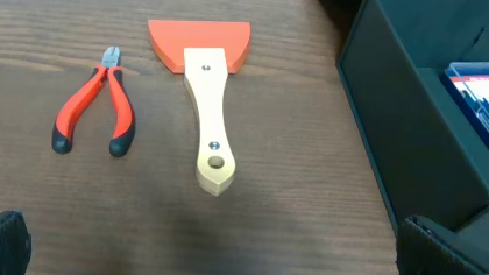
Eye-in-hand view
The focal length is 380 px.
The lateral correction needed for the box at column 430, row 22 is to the right.
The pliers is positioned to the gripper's left.
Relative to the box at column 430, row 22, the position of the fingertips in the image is lower.
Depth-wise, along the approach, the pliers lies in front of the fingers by 211 mm.
